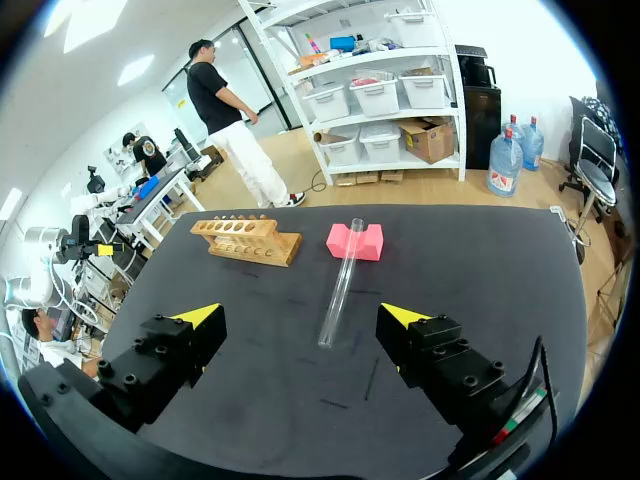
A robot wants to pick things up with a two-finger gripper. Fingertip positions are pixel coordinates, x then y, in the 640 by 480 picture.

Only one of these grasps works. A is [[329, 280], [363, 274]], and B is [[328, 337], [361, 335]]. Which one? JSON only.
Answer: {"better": "A", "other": "misses"}

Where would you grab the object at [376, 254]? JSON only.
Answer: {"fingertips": [[333, 275], [361, 272]]}

